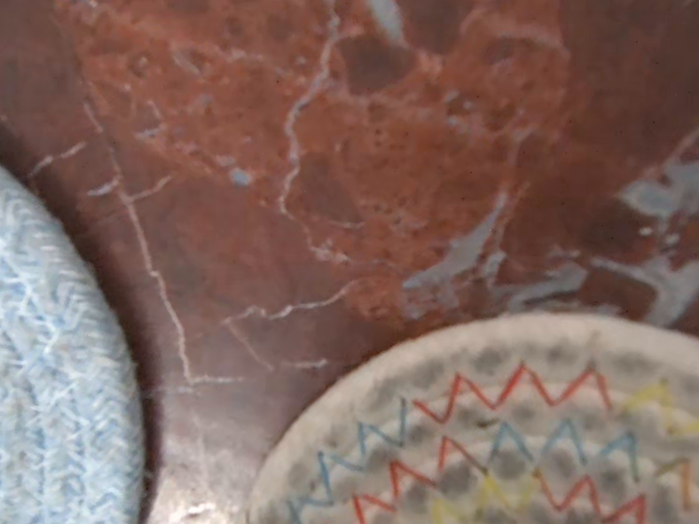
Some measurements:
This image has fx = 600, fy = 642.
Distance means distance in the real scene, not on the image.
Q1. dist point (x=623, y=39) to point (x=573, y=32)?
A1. 0.7cm

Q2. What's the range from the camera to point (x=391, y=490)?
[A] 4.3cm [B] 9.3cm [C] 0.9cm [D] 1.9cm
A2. B

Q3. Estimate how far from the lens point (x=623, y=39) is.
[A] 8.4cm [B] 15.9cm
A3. A

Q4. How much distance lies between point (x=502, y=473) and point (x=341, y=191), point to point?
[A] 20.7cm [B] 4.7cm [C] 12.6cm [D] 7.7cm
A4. B

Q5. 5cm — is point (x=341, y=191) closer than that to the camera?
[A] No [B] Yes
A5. A

